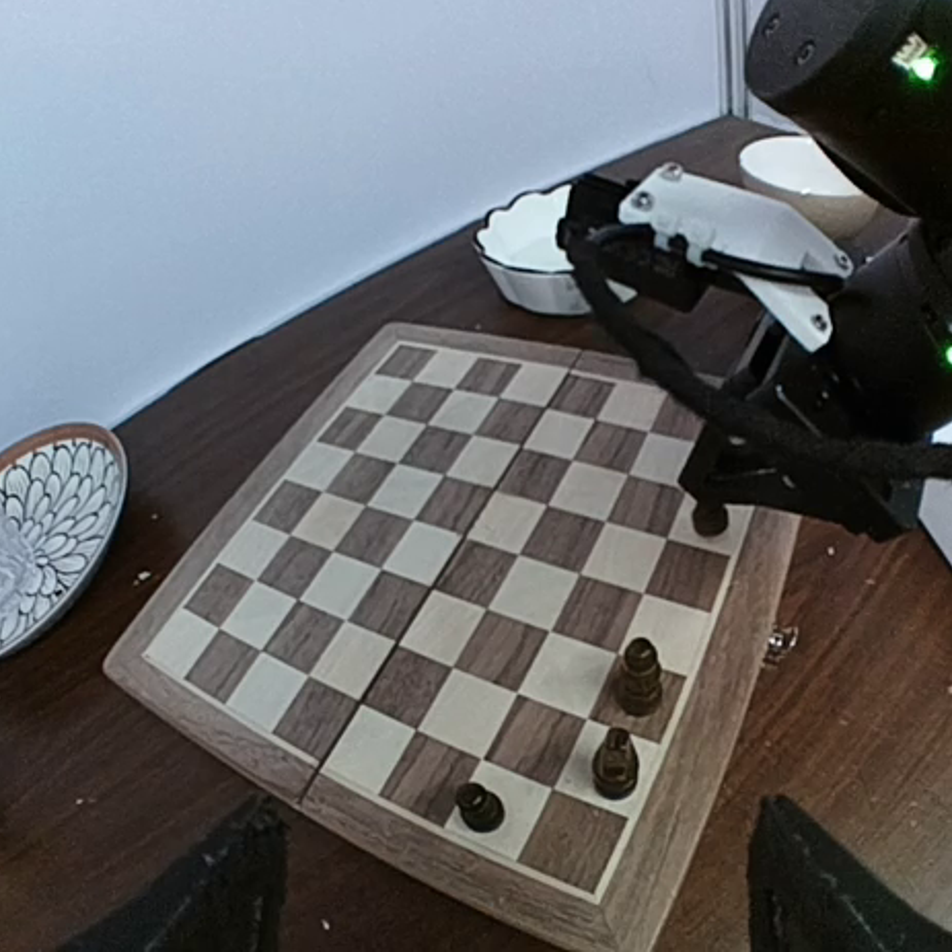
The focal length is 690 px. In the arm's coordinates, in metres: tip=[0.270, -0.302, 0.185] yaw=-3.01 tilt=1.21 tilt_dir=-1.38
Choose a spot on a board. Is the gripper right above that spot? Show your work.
Board: at (404, 613)
Where the gripper would land: (590, 949)
Offset right in the image ~ -0.073 m
Offset up in the image ~ 0.140 m
Image right, in the arm's axes = (cos(yaw), sin(yaw)) = (cos(-3.01), sin(-3.01)) = (-0.991, -0.131)
Image up, in the arm's axes = (-sin(yaw), cos(yaw)) = (0.131, -0.991)
Move = offset right * image right + offset up * image up = -0.073 * (-0.991, -0.131) + 0.140 * (0.131, -0.991) = (0.091, -0.129) m
New position = tip + move = (0.270, -0.302) + (0.091, -0.129) = (0.361, -0.431) m
Length of the move = sqrt(0.091**2 + (-0.129)**2) = 0.158 m
Lined up (within 0.02 m)? 0.158 >= 0.02, so no
